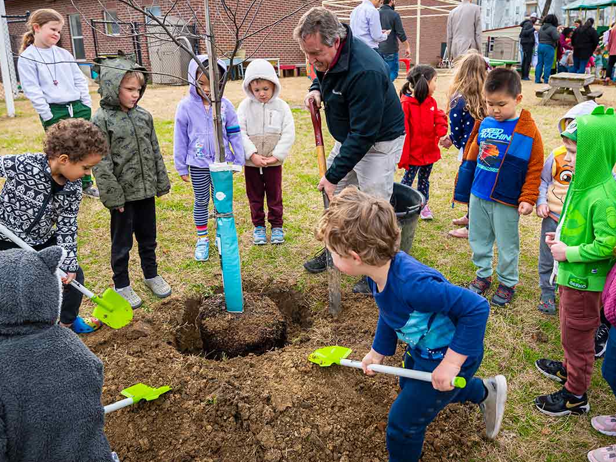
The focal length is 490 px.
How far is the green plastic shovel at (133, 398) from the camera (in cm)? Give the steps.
Endpoints: (103, 407), (171, 387)
True span ≈ 37.3 cm
Apparent span = sqrt((171 - 103)^2 + (407 - 387)^2) = 71 px
Distance from the camera = focal length * true span / apparent span = 490 * 37.3 / 71 = 257.4 cm
